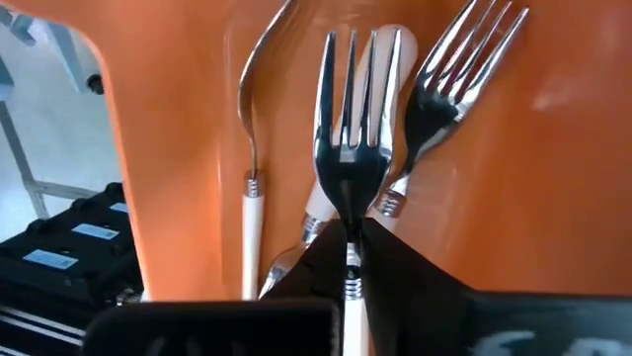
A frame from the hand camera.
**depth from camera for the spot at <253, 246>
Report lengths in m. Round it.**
Its depth is about 0.16 m.

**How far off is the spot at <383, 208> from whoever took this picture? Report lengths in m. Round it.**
Looks like 0.14 m.

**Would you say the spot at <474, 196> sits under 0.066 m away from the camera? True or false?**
False

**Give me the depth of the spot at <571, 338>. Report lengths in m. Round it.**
The camera is 0.04 m from the spot at <571, 338>.

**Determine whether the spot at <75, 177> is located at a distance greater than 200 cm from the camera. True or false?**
False

